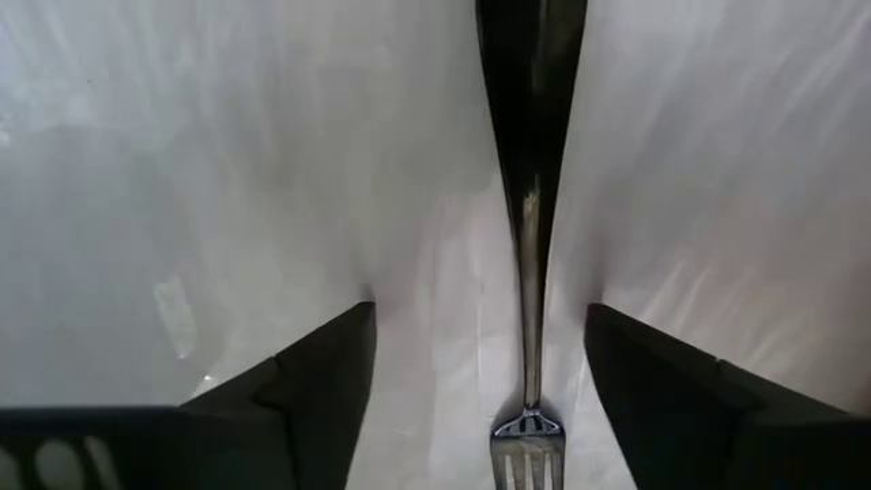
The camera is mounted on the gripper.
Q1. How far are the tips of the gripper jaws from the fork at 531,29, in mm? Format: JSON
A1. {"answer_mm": 65}

